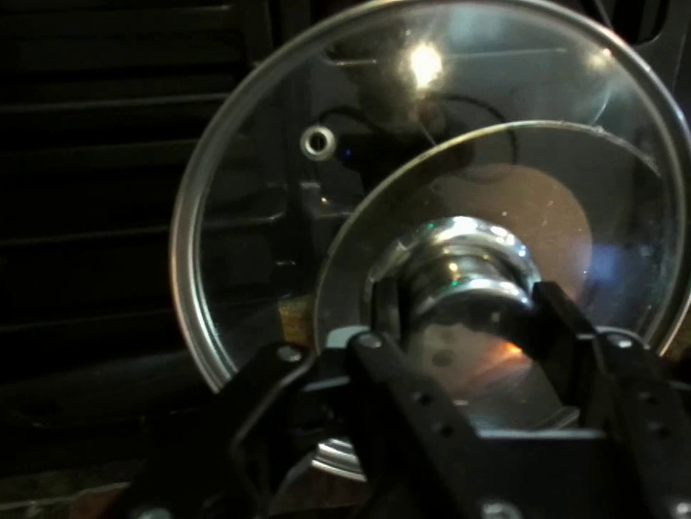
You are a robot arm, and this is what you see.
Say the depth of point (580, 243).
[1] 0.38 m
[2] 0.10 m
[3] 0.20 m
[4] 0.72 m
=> 3
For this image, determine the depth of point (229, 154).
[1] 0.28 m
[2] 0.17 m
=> 2
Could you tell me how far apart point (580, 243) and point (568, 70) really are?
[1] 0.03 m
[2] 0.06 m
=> 2
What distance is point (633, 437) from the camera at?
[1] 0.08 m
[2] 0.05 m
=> 1
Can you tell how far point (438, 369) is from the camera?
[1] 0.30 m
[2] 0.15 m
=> 2
